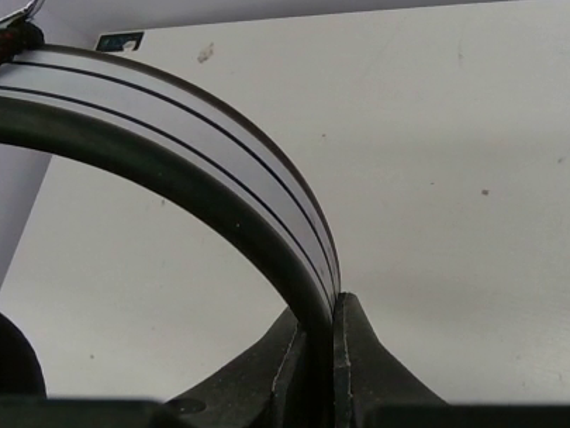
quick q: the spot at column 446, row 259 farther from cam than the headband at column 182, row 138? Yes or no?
yes

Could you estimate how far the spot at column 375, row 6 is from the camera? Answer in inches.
about 26 inches

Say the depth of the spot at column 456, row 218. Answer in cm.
about 52 centimetres

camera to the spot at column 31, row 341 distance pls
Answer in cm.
about 81 centimetres

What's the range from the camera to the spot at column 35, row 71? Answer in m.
about 0.10 metres

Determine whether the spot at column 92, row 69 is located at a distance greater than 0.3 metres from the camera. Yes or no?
no

